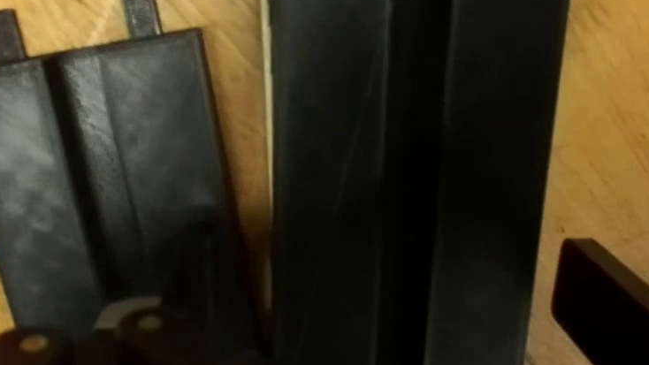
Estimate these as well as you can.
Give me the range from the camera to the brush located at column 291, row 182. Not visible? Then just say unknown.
unknown
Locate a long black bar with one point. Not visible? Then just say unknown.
column 420, row 121
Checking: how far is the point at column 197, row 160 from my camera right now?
15.9 cm.
